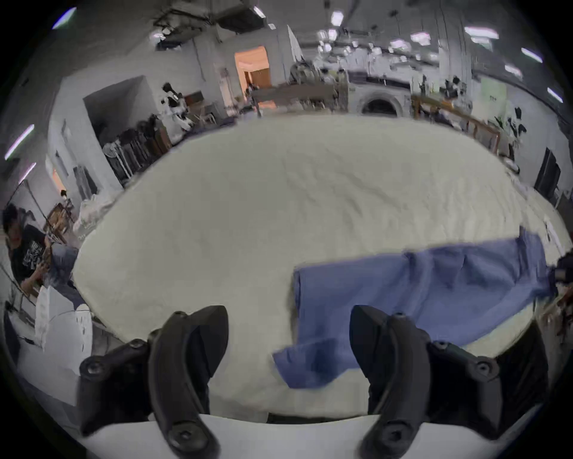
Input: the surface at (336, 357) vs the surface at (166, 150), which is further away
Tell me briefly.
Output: It would be the surface at (166, 150).
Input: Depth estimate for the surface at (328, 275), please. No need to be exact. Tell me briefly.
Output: 184 mm from the camera.
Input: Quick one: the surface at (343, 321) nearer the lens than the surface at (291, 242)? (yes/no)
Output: yes
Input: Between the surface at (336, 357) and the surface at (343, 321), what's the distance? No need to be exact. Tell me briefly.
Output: It comes to 37 mm.
